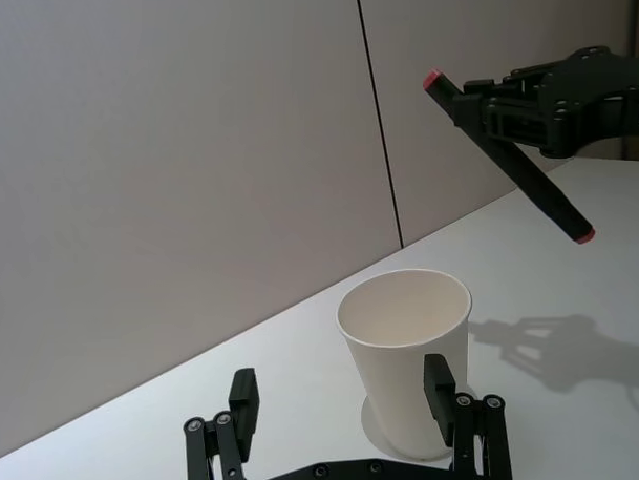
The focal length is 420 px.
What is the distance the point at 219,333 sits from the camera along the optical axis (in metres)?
0.471

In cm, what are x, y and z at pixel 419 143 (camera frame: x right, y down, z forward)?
(13.6, -13.1, 56.0)

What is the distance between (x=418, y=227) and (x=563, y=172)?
0.319 metres

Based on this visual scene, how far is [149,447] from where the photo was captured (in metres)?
0.355

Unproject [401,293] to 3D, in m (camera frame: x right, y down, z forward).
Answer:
(0.061, 0.040, 0.307)

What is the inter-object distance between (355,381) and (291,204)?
211mm

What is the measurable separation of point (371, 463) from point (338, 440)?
221 mm

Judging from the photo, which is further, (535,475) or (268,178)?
(268,178)

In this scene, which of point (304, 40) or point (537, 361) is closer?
point (537, 361)

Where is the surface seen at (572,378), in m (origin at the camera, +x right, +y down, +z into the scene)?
(0.200, 0.110, 0.322)

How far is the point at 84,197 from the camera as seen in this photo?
370mm

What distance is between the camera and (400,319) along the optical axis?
31.2cm

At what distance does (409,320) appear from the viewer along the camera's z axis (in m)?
0.310

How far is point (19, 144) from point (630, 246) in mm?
625

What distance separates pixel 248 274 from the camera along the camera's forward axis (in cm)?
47.4

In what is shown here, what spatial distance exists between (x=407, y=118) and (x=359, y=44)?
0.375 feet

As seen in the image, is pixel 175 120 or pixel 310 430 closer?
pixel 310 430

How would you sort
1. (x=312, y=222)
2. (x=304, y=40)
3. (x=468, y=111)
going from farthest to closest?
(x=312, y=222), (x=304, y=40), (x=468, y=111)

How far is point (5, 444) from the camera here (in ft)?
1.242

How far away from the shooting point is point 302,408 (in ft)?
1.177

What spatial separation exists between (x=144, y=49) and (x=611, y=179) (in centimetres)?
68.4

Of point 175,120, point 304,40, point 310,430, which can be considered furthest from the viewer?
point 304,40

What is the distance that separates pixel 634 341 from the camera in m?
0.343
